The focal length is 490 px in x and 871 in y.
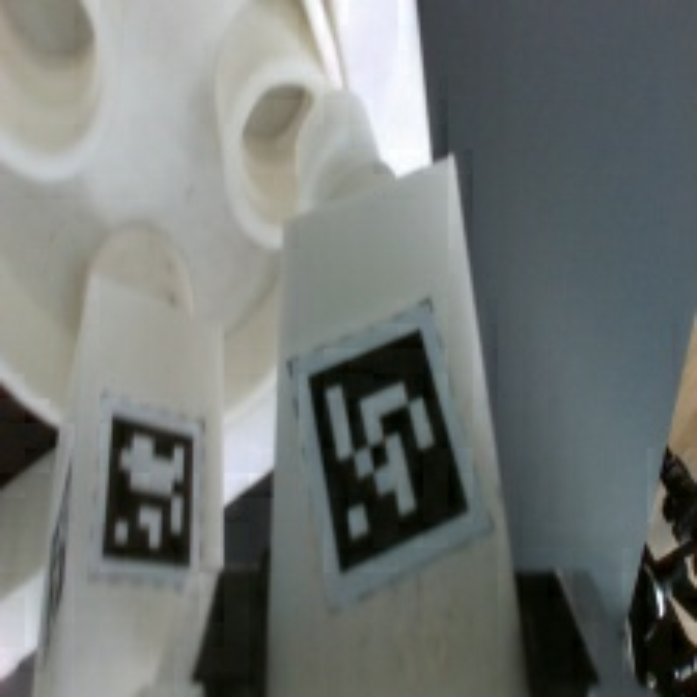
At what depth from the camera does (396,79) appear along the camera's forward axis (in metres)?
0.133

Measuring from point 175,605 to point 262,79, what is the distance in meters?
0.075

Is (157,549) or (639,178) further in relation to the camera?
(639,178)

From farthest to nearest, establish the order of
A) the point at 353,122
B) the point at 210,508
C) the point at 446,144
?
the point at 446,144 → the point at 210,508 → the point at 353,122

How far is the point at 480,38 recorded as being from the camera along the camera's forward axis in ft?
0.558

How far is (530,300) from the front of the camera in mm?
232

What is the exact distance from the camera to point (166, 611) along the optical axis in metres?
0.113

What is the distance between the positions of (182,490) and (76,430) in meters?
0.025

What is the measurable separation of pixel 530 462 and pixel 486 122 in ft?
0.485

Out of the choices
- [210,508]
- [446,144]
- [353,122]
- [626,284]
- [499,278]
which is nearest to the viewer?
[353,122]

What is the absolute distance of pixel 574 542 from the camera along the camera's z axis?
355 millimetres

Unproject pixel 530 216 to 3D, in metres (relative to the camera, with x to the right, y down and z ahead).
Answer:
(0.076, -0.031, 0.211)

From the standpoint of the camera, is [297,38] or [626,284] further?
[626,284]

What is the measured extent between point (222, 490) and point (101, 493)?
1.14 inches

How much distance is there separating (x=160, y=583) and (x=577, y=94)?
0.577ft

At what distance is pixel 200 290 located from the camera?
6.43 inches

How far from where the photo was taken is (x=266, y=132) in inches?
6.00

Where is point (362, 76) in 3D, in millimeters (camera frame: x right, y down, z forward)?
(2, -40, 130)

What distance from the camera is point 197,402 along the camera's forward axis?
13.4 centimetres

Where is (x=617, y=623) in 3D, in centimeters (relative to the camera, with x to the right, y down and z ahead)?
(24.4, 14.6, 45.5)

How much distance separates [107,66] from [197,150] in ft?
0.112

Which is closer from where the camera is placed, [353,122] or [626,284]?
[353,122]

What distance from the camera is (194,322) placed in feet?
0.461
